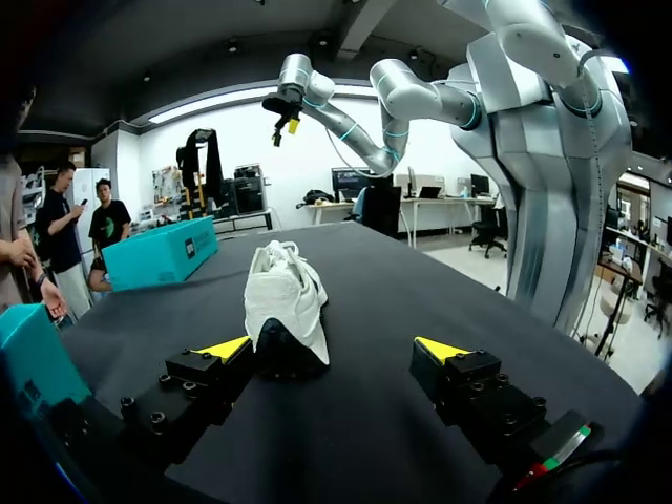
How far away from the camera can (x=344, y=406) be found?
0.171 metres

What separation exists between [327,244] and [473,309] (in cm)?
52.8

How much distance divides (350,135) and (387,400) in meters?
0.833

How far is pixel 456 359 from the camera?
2.75 inches

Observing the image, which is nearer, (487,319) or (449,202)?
(487,319)

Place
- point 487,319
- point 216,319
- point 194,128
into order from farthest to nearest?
point 194,128
point 216,319
point 487,319

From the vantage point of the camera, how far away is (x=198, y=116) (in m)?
2.517

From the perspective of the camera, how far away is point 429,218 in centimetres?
370.3

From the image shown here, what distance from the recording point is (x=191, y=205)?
2.409 m

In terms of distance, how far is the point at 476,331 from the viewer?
9.72 inches

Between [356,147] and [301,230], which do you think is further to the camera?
[301,230]

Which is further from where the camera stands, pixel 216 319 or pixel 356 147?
pixel 356 147

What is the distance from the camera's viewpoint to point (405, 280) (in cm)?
42.5

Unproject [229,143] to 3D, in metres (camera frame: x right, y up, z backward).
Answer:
(-1.592, 1.727, -2.776)

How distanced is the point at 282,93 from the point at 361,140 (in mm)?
361

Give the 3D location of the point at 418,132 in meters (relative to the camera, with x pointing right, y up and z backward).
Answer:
(1.487, 2.200, -3.282)

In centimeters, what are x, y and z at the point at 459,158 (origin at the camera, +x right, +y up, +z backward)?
(245.7, 194.9, -354.6)

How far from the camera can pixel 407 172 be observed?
342.2 cm

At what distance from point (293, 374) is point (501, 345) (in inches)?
10.07

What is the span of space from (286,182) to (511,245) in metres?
3.072

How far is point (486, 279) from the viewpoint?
1.961 m

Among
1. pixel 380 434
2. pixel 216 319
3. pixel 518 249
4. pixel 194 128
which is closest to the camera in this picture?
pixel 380 434

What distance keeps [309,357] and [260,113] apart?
141.61 inches
